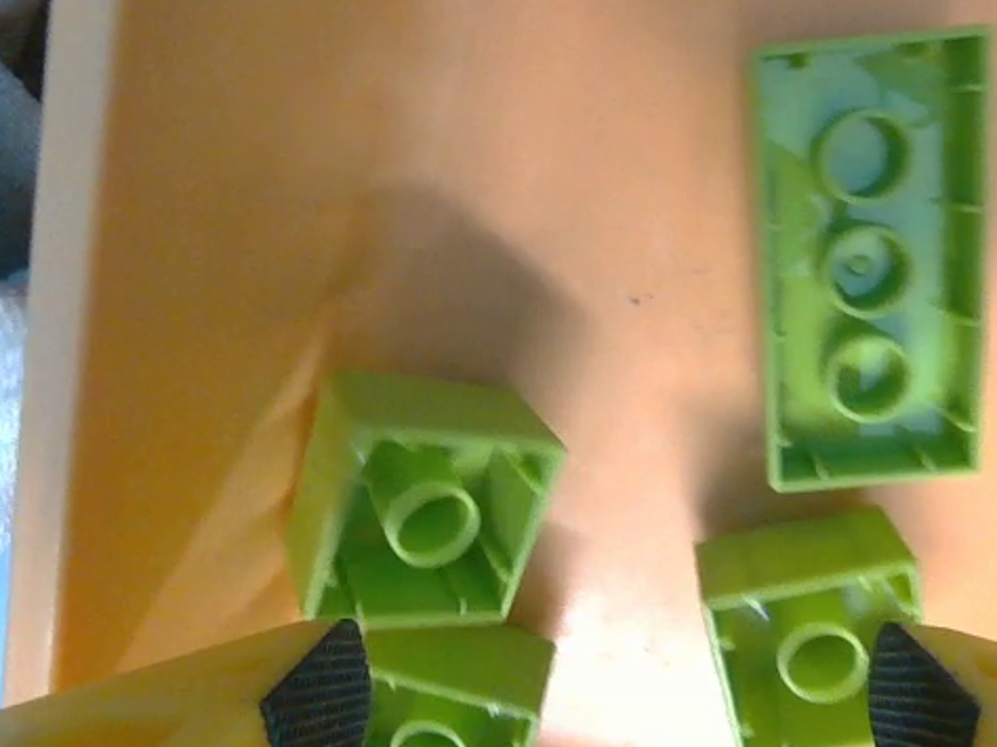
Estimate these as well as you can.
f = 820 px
Which object has less sideways clearance from the picture's left border, the small lime green brick at (x=798, y=596) or the lime green square brick at (x=455, y=708)?
Answer: the lime green square brick
If the picture were reflected across its vertical centre line, is the lime green square brick at (x=455, y=708) then to the right or left of the small lime green brick at (x=798, y=596)?
Answer: right
